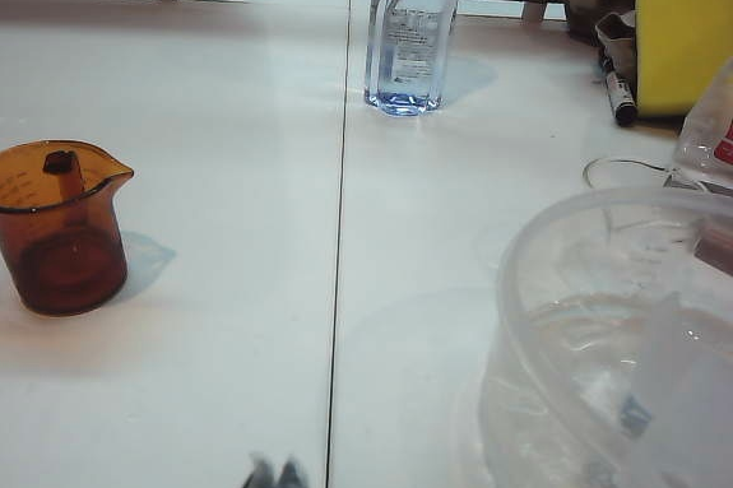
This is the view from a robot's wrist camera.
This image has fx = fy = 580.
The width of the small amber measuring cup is 6.5 centimeters.
